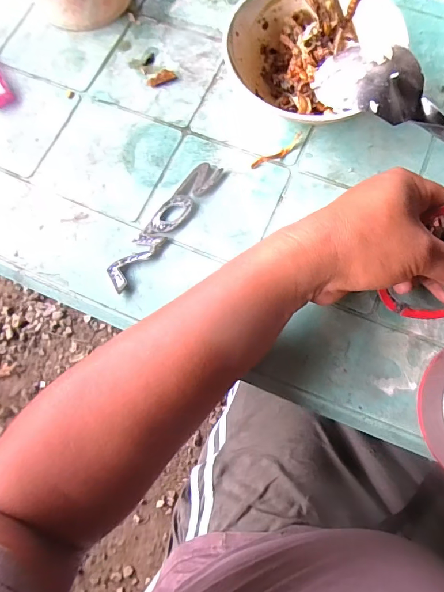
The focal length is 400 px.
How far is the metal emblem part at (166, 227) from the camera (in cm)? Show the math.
Edges: (215, 166), (112, 285)
True span ≈ 13.5 cm
Apparent span = √((215 - 112)² + (285 - 166)²) = 157 px
Distance = focal length × true span / apparent span = 400 × 13.5 / 157 = 34.4 cm
